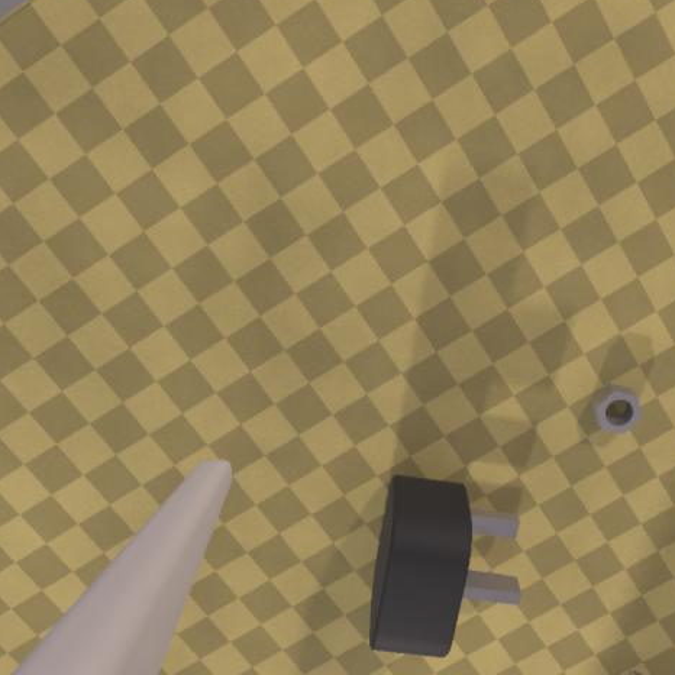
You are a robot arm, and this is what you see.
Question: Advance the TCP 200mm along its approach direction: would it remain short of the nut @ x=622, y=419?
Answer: no

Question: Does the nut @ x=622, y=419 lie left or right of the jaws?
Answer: right

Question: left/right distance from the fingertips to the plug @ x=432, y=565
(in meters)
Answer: left: 0.011

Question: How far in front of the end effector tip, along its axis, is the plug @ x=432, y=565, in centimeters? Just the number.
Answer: 6.5

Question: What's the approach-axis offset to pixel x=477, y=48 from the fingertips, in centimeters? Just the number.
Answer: 11.5

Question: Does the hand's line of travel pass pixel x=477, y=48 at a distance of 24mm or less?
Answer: no

